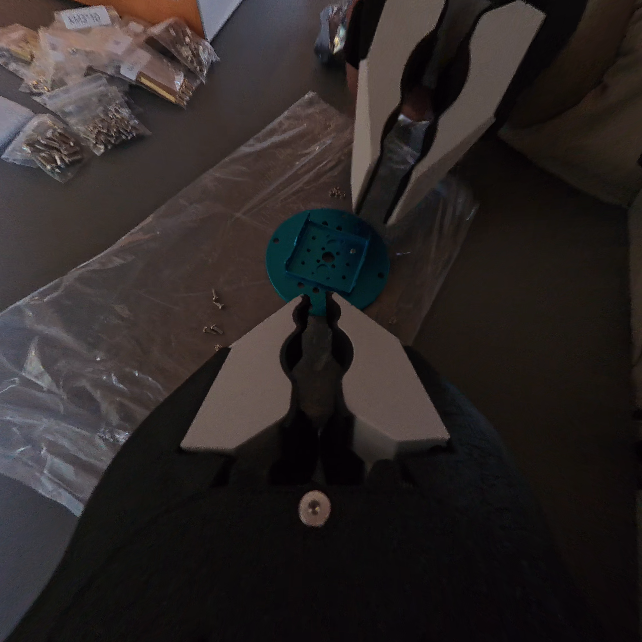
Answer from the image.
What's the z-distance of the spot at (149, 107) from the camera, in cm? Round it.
20 centimeters.
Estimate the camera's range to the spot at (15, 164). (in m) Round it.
0.17 meters.
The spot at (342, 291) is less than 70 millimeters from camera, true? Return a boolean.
False
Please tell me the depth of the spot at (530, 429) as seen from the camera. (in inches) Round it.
6 inches.
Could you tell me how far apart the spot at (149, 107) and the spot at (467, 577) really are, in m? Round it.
0.29 meters.
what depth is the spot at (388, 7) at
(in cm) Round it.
12 centimeters.
